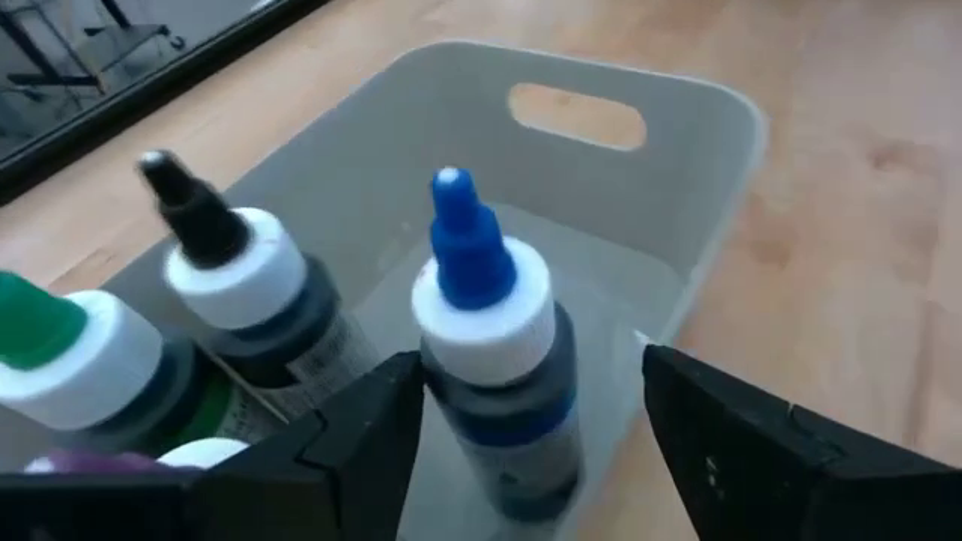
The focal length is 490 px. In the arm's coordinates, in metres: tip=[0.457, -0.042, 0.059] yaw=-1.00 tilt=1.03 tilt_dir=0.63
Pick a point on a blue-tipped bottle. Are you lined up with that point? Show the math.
Blue-tipped bottle: pixel (489, 361)
Going straight down, the gripper lands at: (529, 361)
Gap right in the image: about -0.007 m
Gap up in the image: about -0.012 m
Image right, in the arm's axes = (cos(yaw), sin(yaw)) = (cos(-1.00), sin(-1.00)) = (0.540, -0.841)
Image up, in the arm's axes = (-sin(yaw), cos(yaw)) = (0.841, 0.540)
Move = gap right * image right + gap up * image up = -0.007 * (0.540, -0.841) + (-0.012) * (0.841, 0.540) = (-0.014, -0.001) m
New position = tip + move = (0.457, -0.042) + (-0.014, -0.001) = (0.443, -0.043) m
Length of the move = sqrt((-0.014)^2 + (-0.001)^2) = 0.014 m
Lined up (within 0.02 m)? 0.014 < 0.02, so yes
